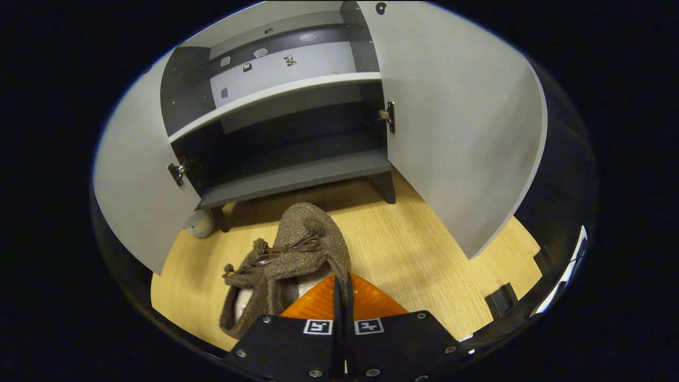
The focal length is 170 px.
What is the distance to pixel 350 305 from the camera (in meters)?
0.087

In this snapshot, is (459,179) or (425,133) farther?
(425,133)

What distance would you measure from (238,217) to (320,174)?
1.079ft

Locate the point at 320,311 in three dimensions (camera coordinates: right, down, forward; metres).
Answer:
(-0.012, 0.081, 0.081)

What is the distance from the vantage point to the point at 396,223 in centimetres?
37.8

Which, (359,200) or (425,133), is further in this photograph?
(359,200)

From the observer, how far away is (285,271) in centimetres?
12.3

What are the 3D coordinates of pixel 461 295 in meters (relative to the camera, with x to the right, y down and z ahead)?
(0.228, 0.214, 0.204)

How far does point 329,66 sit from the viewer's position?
0.407m

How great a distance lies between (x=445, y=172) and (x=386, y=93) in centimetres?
19.3

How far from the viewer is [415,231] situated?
1.150 ft

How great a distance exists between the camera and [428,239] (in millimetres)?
327

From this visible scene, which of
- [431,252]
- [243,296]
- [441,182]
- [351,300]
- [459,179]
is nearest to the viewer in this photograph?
[351,300]

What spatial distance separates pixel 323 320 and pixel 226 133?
692 millimetres

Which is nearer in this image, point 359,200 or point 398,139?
point 398,139

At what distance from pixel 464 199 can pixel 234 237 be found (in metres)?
0.516

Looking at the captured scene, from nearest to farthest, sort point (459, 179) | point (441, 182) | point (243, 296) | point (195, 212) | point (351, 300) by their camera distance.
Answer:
point (351, 300), point (459, 179), point (441, 182), point (243, 296), point (195, 212)

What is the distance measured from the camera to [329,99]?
0.493 m

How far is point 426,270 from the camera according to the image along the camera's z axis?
0.270 meters

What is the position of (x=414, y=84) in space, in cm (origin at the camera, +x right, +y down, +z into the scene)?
(9.5, -16.3, 16.0)

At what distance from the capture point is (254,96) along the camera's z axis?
0.681 feet

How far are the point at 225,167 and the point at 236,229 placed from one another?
0.802ft

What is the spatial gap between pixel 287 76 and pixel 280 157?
12.83 inches
